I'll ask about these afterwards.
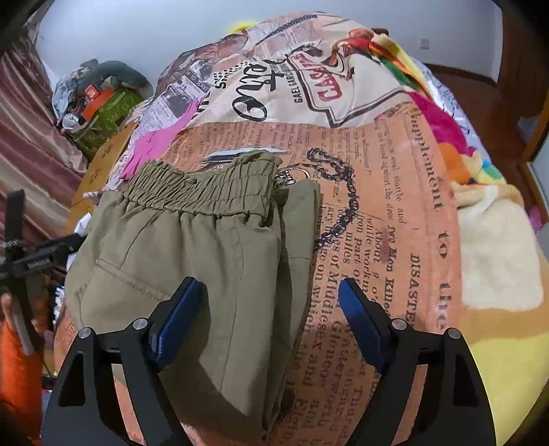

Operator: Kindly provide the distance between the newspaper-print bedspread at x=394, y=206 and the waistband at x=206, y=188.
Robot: 6.9 inches
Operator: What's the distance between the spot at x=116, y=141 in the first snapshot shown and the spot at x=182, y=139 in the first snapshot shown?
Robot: I get 26.1 inches.
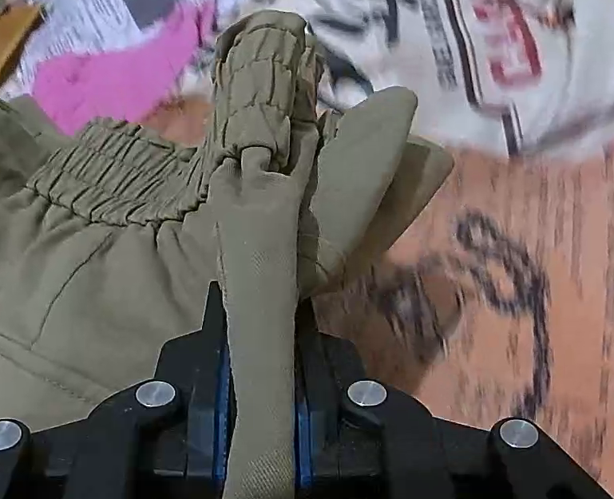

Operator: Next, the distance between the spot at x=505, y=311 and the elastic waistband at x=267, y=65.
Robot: It comes to 6.6 inches.
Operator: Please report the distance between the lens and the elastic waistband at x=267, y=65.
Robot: The depth is 5.9 inches.
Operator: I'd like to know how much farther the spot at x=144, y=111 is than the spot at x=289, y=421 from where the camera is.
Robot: by 12.2 inches
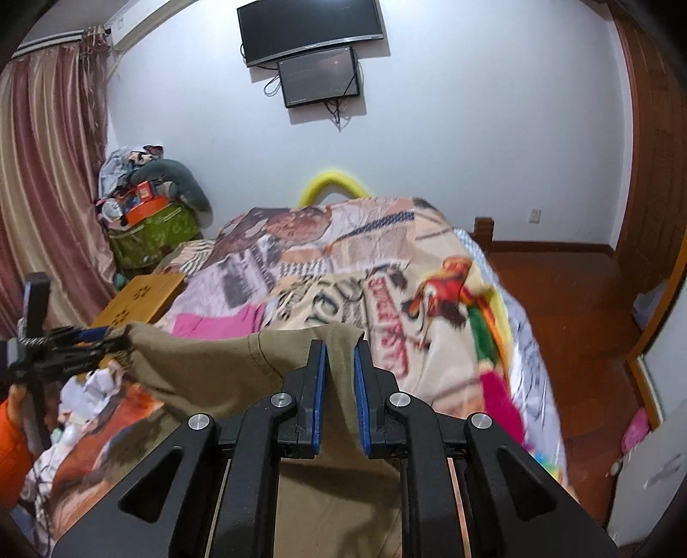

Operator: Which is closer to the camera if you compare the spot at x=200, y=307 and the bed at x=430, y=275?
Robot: The bed at x=430, y=275.
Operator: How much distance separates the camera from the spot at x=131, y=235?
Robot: 51.6 inches, roughly.
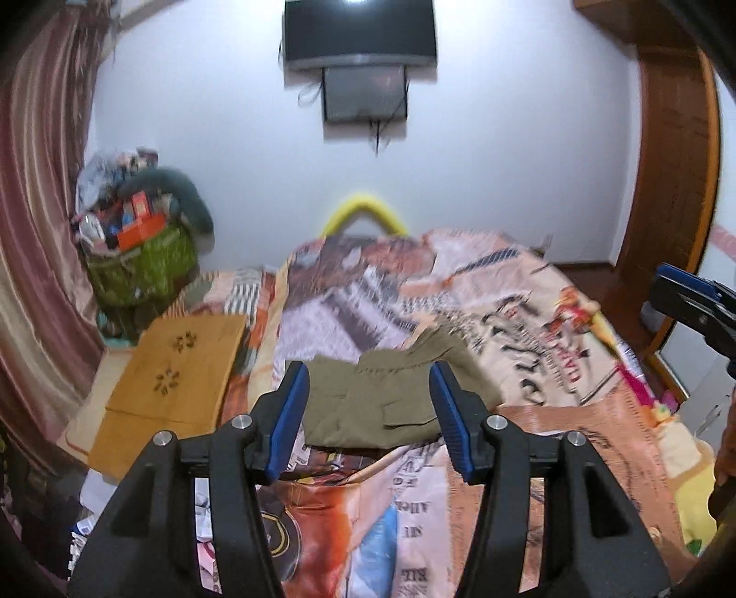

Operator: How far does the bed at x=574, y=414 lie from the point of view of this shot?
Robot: Somewhere near 15.0 inches.
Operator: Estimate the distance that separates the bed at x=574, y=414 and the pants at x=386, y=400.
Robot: About 13.8 inches apart.
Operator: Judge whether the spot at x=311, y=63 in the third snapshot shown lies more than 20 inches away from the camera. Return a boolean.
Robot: True
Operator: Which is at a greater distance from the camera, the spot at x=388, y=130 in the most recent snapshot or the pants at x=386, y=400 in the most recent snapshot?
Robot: The spot at x=388, y=130 in the most recent snapshot is deeper.
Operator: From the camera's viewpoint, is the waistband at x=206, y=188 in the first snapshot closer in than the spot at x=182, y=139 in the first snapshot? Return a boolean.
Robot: True
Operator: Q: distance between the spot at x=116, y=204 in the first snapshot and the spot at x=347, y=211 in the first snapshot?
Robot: They're about 8.8 inches apart.
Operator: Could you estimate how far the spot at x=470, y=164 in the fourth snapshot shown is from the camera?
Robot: 54.4 inches from the camera.
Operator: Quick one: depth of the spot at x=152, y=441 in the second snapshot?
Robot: It's roughly 2.9 inches from the lens.
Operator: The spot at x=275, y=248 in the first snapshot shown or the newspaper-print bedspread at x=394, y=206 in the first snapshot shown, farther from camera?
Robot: The newspaper-print bedspread at x=394, y=206 in the first snapshot shown, it's more distant.
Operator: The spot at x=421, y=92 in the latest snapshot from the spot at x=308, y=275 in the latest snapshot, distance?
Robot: About 45.3 inches, straight-line.
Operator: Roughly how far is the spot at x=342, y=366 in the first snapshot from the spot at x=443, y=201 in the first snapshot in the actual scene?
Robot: About 6.5 inches apart.
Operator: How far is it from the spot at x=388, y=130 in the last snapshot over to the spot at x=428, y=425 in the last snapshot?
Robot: I get 53.6 inches.
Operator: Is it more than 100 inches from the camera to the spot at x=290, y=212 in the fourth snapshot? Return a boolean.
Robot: False
